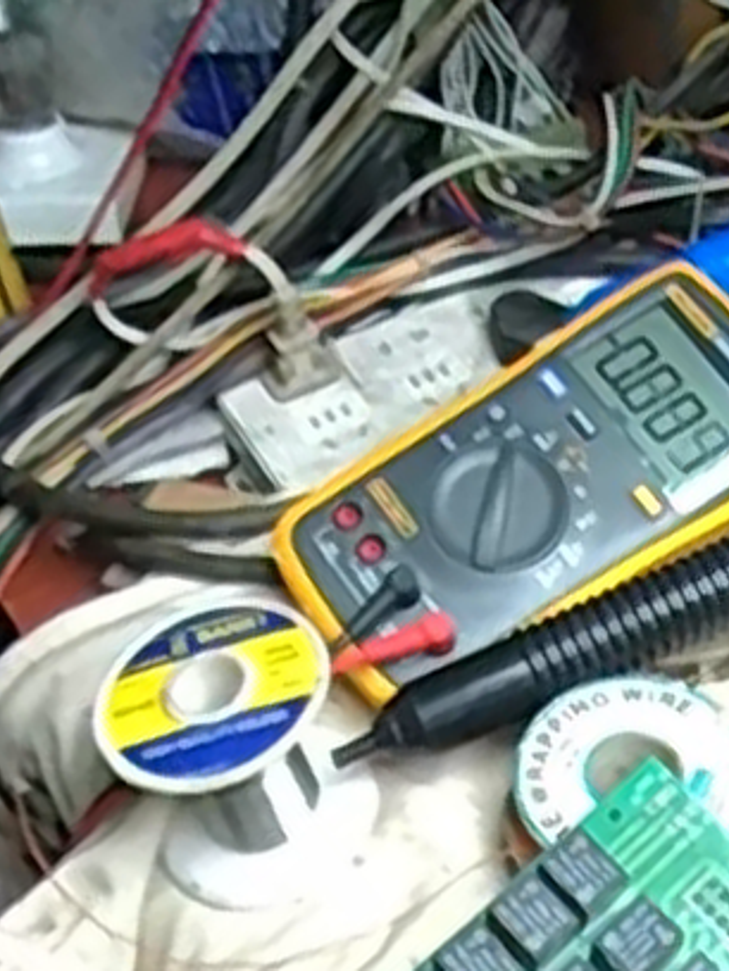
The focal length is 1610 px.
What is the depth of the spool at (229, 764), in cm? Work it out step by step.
Edge pixels: (169, 616), (323, 893)
Actual size ~ 9.1 cm
Size in the image = sqrt((323 - 169)**2 + (893 - 616)**2) = 317 px
Depth = focal length * actual size / size in the image = 1610 * 9.1 / 317 = 46.2 cm
